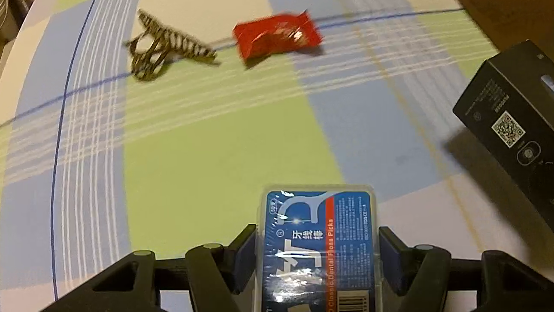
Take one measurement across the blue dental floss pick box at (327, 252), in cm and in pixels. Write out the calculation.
True size ~ 5.0 cm
Endpoints: (258, 254), (376, 251)
Apparent size = sqrt((376 - 258)**2 + (254 - 251)**2) = 118 px
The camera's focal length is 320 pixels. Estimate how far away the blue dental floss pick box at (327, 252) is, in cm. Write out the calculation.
Depth = focal length * true size / apparent size = 320 * 5.0 / 118 = 13.6 cm
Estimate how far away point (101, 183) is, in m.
0.197
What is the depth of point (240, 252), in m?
0.112
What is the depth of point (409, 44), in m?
0.281
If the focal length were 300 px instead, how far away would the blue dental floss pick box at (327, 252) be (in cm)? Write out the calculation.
Depth = focal length * true size / apparent size = 300 * 5.0 / 118 = 12.7 cm
